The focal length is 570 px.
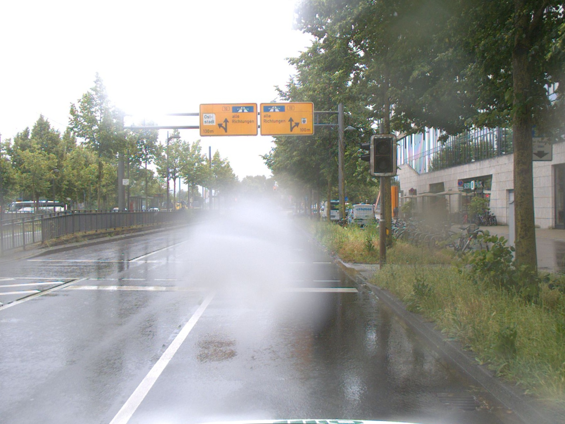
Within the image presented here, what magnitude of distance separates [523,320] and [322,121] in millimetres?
32169

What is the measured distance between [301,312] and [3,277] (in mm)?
21783

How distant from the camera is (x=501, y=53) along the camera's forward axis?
8638mm

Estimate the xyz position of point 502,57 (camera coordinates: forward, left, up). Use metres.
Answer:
(8.56, -3.33, 2.22)

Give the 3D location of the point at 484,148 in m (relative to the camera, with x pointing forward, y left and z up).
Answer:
(12.10, -4.30, 1.28)

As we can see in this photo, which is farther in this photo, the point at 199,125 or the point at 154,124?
the point at 154,124

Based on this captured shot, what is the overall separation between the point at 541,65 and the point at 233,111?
2473cm

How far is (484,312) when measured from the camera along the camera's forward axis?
20.6 ft

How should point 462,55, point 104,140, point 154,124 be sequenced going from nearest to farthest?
1. point 462,55
2. point 104,140
3. point 154,124

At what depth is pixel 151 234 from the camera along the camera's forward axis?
31.1m

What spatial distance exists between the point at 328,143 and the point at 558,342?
109 feet

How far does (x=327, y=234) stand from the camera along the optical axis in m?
23.3

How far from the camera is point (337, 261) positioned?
1839 cm

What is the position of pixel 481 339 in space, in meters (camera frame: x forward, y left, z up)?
(5.77, -2.02, -1.23)

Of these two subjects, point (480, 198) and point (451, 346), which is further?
point (480, 198)

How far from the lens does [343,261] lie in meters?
17.3

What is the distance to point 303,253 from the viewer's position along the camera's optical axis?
62.5 meters

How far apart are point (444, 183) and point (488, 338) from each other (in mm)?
51759

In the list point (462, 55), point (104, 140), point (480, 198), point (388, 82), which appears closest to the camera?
point (462, 55)

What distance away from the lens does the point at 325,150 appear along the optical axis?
37420mm

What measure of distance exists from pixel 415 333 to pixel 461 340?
198 centimetres

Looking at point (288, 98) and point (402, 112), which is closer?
point (402, 112)

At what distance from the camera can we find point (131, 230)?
3021 cm
